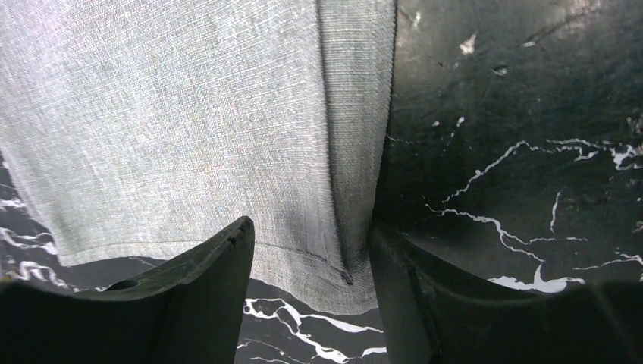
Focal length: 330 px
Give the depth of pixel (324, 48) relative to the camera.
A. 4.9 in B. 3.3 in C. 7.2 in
A

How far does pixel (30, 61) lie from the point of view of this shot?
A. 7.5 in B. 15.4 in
A

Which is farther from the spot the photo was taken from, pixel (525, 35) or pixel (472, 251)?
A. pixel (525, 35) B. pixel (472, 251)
B

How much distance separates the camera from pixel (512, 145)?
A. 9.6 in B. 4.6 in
B

